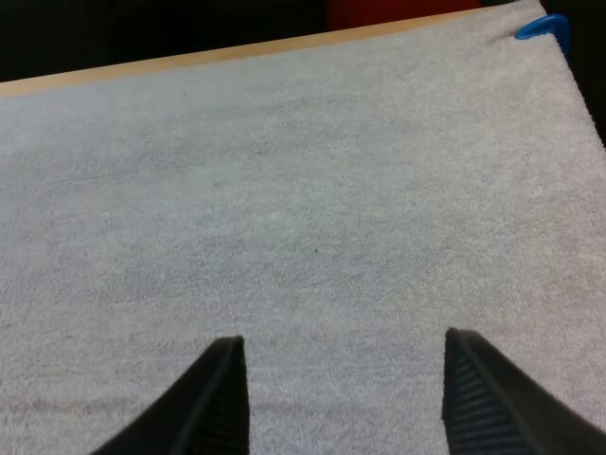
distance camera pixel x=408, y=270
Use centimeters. ~35.1 centimeters
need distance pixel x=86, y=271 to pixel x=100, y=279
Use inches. ~0.6 inches
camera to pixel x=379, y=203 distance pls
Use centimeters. ~39.2 centimeters
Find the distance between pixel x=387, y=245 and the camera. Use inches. ~14.5 inches
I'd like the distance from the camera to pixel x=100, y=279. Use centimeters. ~39.9 centimeters
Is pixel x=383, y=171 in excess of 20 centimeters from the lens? Yes
